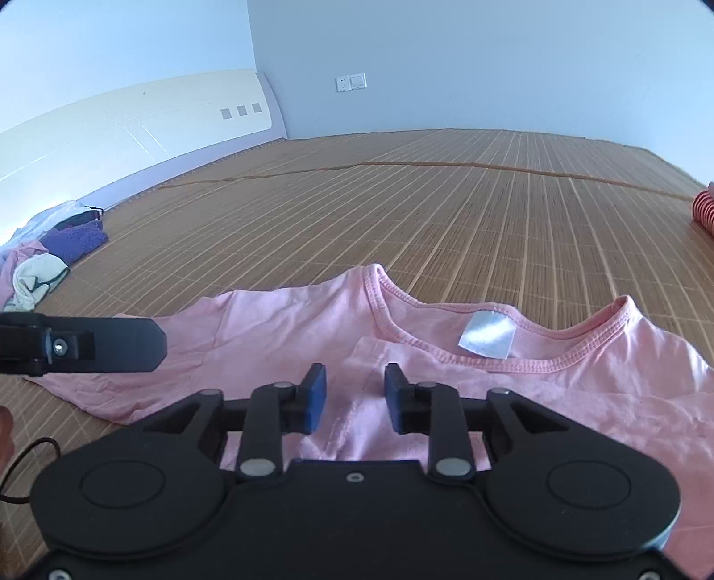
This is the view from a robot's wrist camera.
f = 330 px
Q1. Find the distance between the surface at (264, 290) and the camera. Give it in centimetres.
A1. 29.9

Q2. Along the viewing direction, how far away is the pale headboard at (134, 120) in centimetres?
A2. 101.6

Q3. Compared to the surface at (236, 340), how much farther from the lens is the surface at (201, 90) in centimetres?
A3. 106.4

